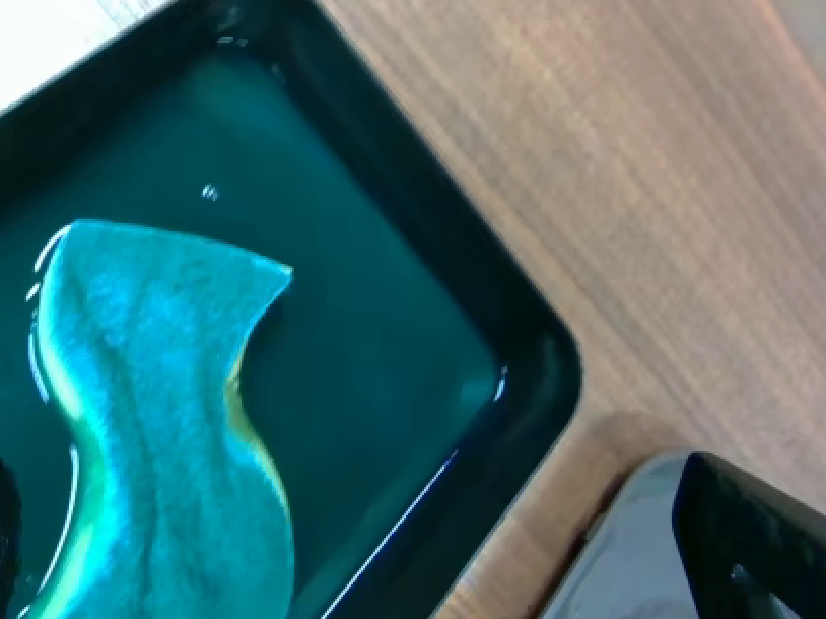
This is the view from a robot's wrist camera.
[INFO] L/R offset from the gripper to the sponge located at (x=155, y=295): left: 5.3 centimetres
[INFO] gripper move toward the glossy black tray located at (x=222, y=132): left: 4.4 centimetres, up: 1.0 centimetres, forward: 15.5 centimetres
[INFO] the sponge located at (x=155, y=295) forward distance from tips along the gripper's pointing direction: 8.7 centimetres
